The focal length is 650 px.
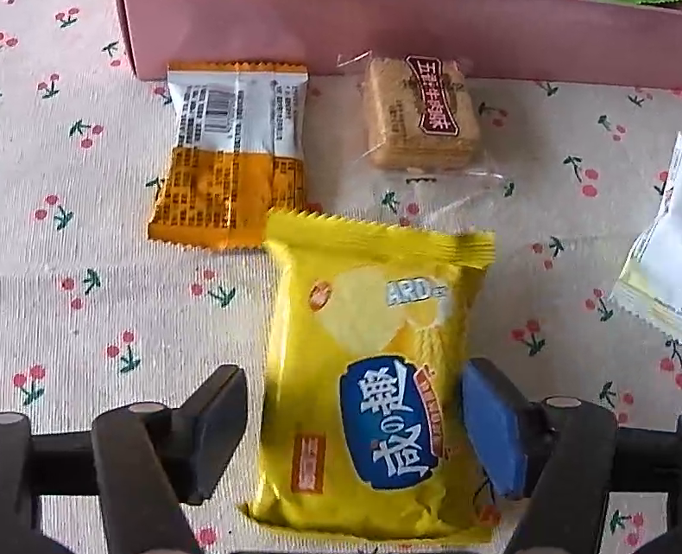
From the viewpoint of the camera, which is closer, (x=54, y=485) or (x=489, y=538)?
(x=54, y=485)

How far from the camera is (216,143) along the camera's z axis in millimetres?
197

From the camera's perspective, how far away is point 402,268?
0.171 m

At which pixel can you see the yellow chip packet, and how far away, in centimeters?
(370, 384), 15.6 centimeters

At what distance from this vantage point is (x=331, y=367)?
158 millimetres

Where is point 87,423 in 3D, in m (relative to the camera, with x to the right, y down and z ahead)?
(-0.070, 0.042, 0.166)

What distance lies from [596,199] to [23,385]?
0.204m

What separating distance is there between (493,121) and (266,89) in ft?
0.286

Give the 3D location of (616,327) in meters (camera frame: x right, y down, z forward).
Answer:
(0.092, 0.018, 0.201)

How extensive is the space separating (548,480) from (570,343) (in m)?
0.125

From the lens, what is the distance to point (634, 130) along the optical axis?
0.245 meters

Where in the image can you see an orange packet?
[232,155]

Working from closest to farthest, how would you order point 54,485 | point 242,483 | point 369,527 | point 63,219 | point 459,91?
1. point 54,485
2. point 369,527
3. point 242,483
4. point 63,219
5. point 459,91

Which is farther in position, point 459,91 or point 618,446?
point 459,91

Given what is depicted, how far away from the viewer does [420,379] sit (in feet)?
0.514

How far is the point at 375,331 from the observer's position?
0.531 feet

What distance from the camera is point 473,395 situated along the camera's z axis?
0.132m

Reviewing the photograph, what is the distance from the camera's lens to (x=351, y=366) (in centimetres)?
15.7

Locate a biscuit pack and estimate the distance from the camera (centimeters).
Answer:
[421,115], 20.5 centimeters
